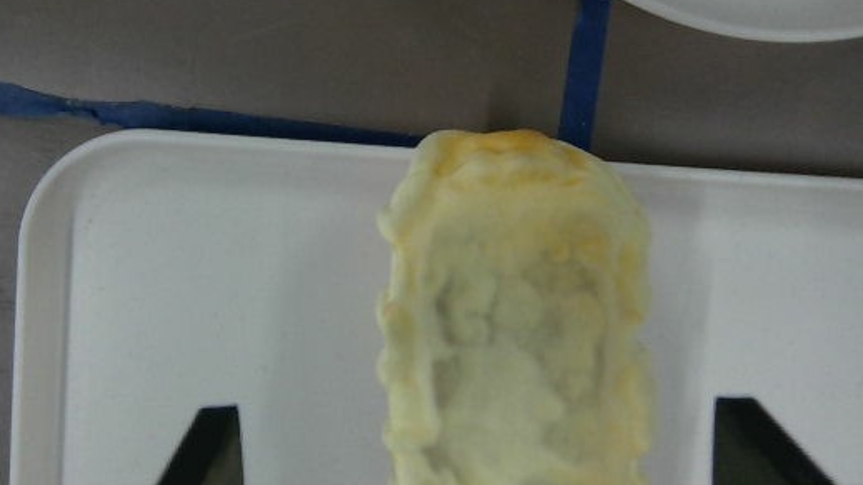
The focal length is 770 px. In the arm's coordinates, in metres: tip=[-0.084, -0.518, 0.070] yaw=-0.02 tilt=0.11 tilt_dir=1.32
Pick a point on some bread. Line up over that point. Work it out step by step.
Bread: at (520, 307)
Where the gripper would land: (461, 377)
Gap right in the picture ≈ 0.014 m
Gap up in the picture ≈ 0.017 m
Picture right, in the arm's axes = (cos(yaw), sin(yaw)) = (cos(-0.02), sin(-0.02)) = (1.000, -0.020)
Picture up, in the arm's axes = (-sin(yaw), cos(yaw)) = (0.020, 1.000)
Move = gap right * picture right + gap up * picture up = 0.014 * (1.000, -0.020) + 0.017 * (0.020, 1.000) = (0.014, 0.017) m
Goal = tip + move = (-0.084, -0.518) + (0.014, 0.017) = (-0.070, -0.501) m
Distance to move = sqrt(0.014^2 + 0.017^2) = 0.022 m
Lined up to begin with (within 0.02 m)? 0.022 >= 0.02, so no
